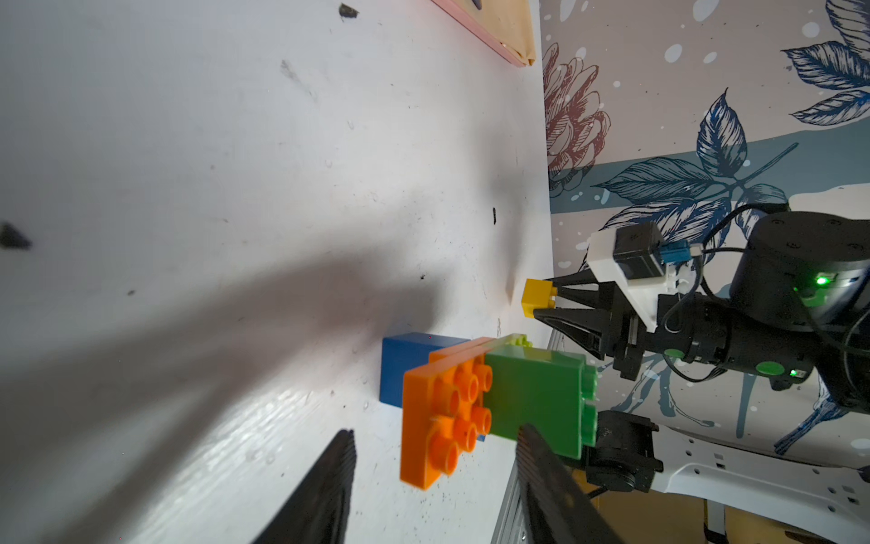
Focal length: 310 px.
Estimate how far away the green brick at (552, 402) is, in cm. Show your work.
Actual size ≈ 4.3 cm
Endpoints: (486, 393), (595, 408)
Apparent size = √((595 − 486)² + (408 − 393)²) = 110 px
Depth = focal length × actual size ÷ apparent size = 310 × 4.3 ÷ 110 = 12.1 cm
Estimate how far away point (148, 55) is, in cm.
7.9
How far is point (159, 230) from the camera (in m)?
0.081
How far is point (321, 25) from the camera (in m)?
0.127
